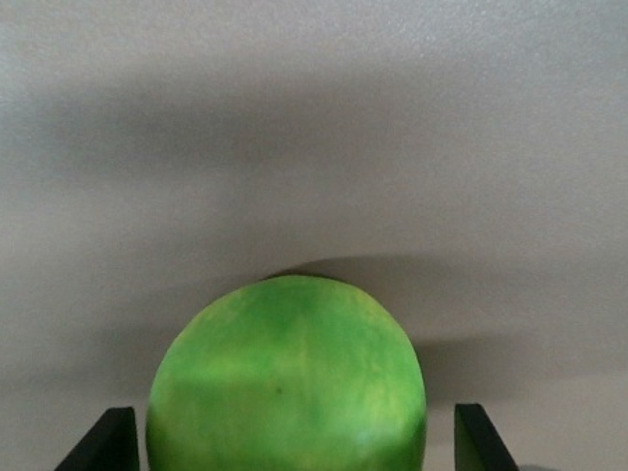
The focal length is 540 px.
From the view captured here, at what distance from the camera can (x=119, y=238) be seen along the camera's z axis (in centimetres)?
17.8

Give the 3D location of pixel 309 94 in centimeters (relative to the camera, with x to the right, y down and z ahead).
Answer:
(-0.1, -4.1, 15.6)

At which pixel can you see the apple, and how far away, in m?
[286, 414], 0.125 m

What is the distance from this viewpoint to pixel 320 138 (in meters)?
0.161

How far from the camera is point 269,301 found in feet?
0.487

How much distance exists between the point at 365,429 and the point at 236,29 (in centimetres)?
11.2

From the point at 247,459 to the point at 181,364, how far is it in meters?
0.031

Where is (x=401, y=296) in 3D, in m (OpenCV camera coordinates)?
(0.029, 0.020, 0.177)

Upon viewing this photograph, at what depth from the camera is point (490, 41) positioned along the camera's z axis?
14.7 centimetres

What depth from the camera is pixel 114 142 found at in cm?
16.6

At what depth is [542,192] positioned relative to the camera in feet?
0.528

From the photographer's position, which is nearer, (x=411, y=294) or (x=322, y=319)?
(x=322, y=319)

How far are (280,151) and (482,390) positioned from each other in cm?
10.8

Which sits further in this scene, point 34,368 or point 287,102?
point 34,368

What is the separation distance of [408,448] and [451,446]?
0.073 meters

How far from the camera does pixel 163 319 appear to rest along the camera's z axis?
0.187 meters

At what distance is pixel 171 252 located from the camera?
0.178 meters

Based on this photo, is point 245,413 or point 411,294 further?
point 411,294
